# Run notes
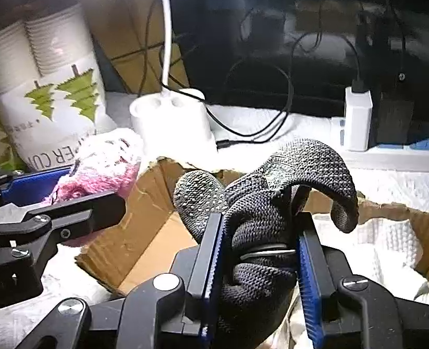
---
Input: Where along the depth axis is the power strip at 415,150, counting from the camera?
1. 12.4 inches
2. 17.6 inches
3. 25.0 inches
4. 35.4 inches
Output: 1. 12.4 inches
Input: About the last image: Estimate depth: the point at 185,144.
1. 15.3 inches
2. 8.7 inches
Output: 1. 15.3 inches
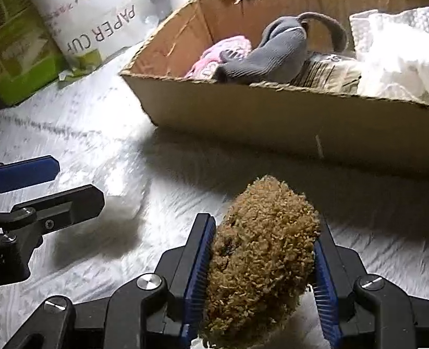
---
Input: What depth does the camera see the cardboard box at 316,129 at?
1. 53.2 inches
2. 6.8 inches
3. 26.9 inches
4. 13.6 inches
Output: 2. 6.8 inches
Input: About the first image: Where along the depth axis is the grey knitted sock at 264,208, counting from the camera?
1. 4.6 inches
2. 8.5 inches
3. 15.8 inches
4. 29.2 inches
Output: 1. 4.6 inches
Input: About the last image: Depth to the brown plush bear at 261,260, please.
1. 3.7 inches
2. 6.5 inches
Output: 1. 3.7 inches
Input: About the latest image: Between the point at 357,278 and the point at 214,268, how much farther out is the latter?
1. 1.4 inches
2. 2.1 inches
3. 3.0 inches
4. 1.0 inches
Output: 4. 1.0 inches
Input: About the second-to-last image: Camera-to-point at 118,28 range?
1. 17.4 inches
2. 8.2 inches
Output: 1. 17.4 inches
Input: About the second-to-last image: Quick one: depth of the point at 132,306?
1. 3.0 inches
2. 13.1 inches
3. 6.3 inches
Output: 1. 3.0 inches
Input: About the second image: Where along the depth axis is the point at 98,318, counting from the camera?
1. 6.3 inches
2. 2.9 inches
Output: 2. 2.9 inches
